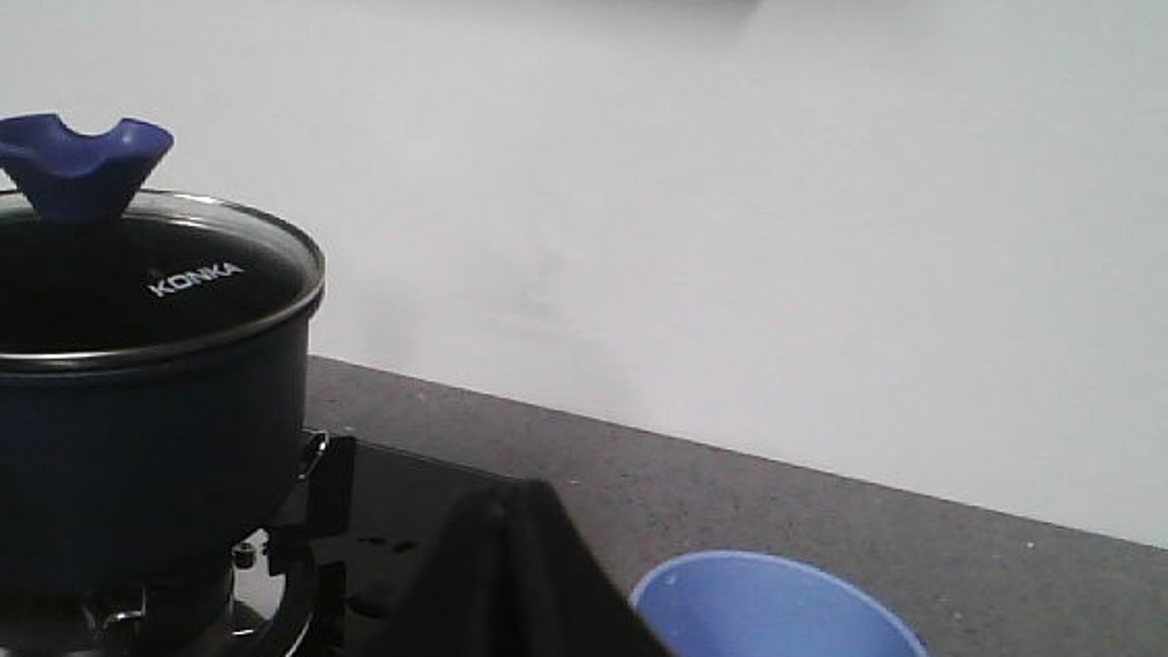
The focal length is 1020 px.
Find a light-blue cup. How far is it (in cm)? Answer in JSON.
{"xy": [792, 647], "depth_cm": 31.6}
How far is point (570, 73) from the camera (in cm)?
56.2
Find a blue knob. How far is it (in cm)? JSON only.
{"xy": [79, 177], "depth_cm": 33.7}
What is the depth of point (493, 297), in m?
0.620
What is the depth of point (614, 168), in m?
0.572
